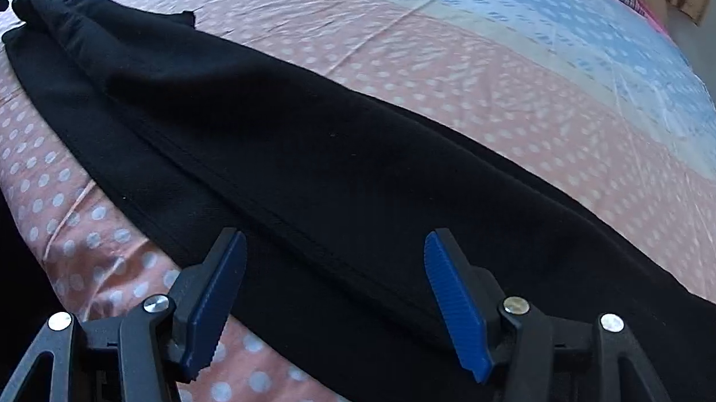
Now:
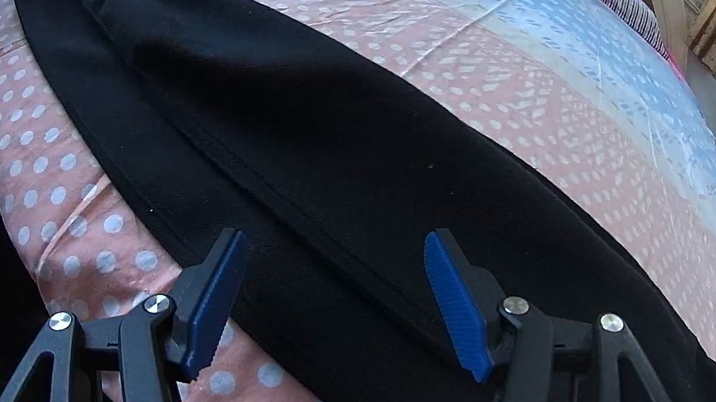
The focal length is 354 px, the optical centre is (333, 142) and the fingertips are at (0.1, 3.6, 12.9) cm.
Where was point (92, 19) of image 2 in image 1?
[73, 63]
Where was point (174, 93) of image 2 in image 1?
[138, 112]
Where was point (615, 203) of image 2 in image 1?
[558, 151]
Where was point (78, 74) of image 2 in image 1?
[65, 108]
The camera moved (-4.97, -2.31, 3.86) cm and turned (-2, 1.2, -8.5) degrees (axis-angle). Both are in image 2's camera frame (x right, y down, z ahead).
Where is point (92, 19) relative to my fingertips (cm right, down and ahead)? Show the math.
Match in image 1: (73, 63)
Lens distortion: too large to triangulate
Depth ≈ 21.6 cm
Right of the camera ≈ -18.8 cm
Down from the camera ≈ -9.6 cm
Offset = (right, down, depth) − fingertips = (-18.8, -9.6, 21.6) − (0.1, 3.6, 12.9) = (-18.9, -13.2, 8.7) cm
If I closed now, would that point be between the fingertips? no
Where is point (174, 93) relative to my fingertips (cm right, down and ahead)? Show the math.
Match in image 1: (138, 112)
Lens distortion: too large to triangulate
Depth ≈ 18.2 cm
Right of the camera ≈ -8.9 cm
Down from the camera ≈ -2.8 cm
Offset = (right, down, depth) − fingertips = (-8.9, -2.8, 18.2) − (0.1, 3.6, 12.9) = (-9.0, -6.4, 5.3) cm
If I closed now, would that point be between the fingertips? no
